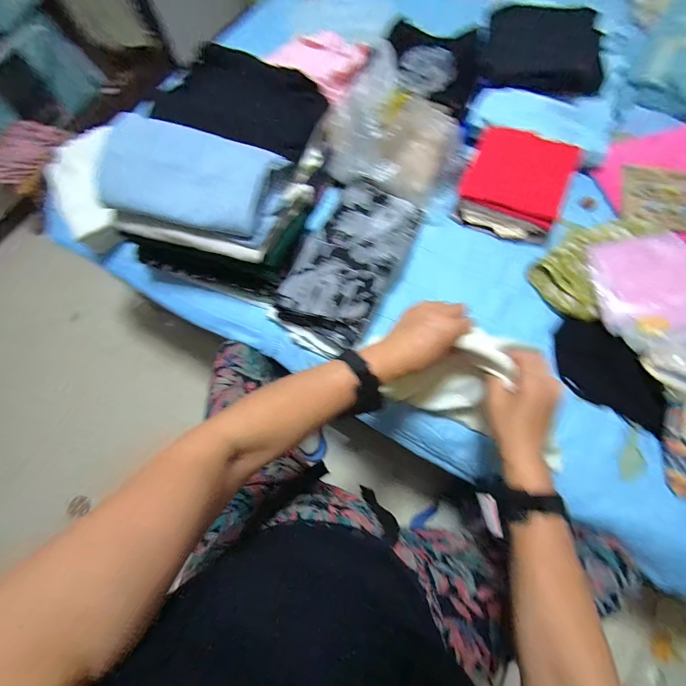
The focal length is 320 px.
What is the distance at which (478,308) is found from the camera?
2.027 feet

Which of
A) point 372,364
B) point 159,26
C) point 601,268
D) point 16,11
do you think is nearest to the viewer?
point 372,364

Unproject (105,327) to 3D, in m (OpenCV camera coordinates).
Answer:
(-1.026, -0.069, 1.404)

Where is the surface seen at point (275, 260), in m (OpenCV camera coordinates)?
(-0.125, -0.151, 0.597)

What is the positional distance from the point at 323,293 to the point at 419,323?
0.19 meters

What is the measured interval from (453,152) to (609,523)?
2.334 ft

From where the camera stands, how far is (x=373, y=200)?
0.64m

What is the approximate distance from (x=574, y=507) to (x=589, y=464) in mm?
73

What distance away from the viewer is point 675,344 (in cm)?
50.9

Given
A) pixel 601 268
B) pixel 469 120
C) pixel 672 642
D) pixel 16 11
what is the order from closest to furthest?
pixel 601 268
pixel 469 120
pixel 672 642
pixel 16 11

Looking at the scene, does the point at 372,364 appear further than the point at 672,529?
No

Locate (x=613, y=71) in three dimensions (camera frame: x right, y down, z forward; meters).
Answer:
(0.639, -0.640, 0.766)

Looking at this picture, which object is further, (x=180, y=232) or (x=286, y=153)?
(x=286, y=153)

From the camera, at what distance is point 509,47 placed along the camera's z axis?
2.475 feet

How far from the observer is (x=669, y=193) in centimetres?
65.1

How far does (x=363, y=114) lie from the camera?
55.7cm

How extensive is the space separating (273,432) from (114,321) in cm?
144.4

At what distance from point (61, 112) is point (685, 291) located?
2176 millimetres

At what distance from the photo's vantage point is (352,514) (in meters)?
0.43

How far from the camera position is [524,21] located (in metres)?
0.76

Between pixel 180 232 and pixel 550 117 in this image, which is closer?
pixel 180 232

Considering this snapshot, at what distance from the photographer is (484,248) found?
65.7cm

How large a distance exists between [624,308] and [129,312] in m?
1.67
